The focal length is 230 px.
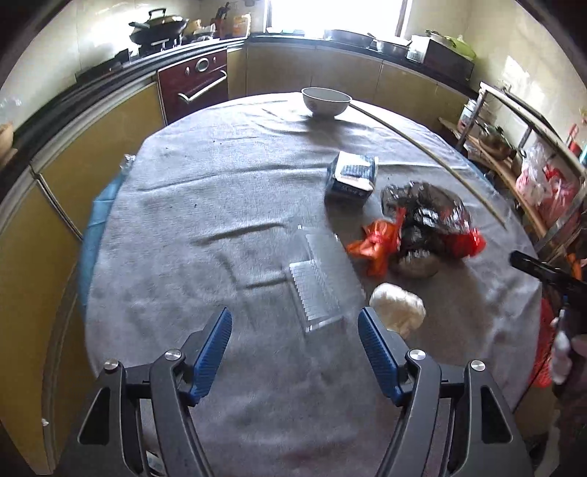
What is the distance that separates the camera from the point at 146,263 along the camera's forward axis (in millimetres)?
213

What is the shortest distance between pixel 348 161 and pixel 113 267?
1.057ft

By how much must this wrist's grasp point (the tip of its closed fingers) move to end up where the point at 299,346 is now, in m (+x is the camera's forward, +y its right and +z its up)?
(0.054, 0.006, -0.046)

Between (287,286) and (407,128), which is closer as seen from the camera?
(287,286)

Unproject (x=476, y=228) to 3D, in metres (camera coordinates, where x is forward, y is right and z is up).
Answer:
(0.297, 0.322, 0.043)

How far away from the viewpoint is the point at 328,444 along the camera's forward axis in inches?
5.32

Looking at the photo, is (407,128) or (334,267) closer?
(334,267)

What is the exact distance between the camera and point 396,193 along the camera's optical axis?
0.248 metres

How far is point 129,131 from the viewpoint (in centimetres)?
37.2

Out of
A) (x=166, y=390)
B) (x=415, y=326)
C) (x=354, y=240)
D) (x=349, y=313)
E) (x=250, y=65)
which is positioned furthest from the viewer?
(x=250, y=65)

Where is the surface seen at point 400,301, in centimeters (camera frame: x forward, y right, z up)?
(17.4, 9.2, -4.2)

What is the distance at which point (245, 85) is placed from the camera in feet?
3.770

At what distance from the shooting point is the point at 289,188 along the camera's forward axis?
0.294m

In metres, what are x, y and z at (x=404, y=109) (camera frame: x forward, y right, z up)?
(1.167, 0.758, 0.972)

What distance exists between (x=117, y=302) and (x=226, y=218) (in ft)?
0.527

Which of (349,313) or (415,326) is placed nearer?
(415,326)

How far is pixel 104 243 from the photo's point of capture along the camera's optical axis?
214 mm

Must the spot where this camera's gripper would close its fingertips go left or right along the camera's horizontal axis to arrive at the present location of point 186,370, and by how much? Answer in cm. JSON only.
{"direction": "left", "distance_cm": 3.8}

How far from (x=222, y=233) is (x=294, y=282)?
0.099 meters

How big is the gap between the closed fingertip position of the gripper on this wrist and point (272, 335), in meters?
0.071

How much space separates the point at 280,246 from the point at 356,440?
208 millimetres

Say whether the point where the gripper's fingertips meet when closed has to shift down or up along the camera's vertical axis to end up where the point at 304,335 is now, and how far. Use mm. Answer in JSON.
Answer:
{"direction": "down", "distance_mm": 38}

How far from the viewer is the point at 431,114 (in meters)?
1.134

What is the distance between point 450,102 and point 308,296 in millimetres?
1730

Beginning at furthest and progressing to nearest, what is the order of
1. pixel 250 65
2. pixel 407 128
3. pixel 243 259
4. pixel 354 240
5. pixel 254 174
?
pixel 250 65, pixel 407 128, pixel 254 174, pixel 354 240, pixel 243 259

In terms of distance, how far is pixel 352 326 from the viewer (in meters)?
0.198

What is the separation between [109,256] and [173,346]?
14.6 cm
